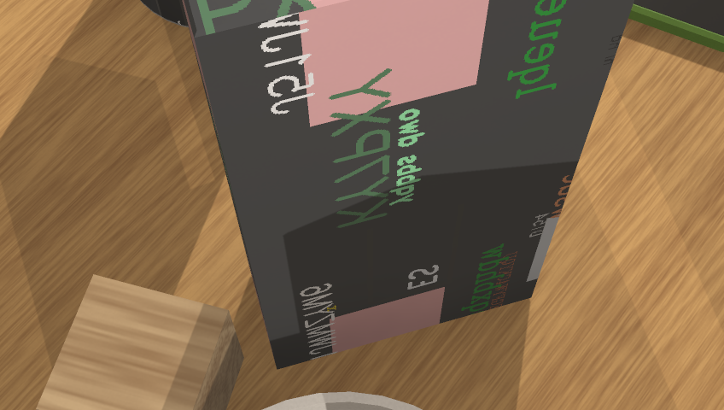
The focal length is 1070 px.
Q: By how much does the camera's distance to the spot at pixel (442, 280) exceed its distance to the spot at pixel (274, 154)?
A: approx. 9 cm
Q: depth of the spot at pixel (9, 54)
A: approx. 41 cm
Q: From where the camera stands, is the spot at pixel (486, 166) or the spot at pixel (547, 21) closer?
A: the spot at pixel (547, 21)
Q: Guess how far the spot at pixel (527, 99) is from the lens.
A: approx. 24 cm
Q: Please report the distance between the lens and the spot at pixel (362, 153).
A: approx. 24 cm
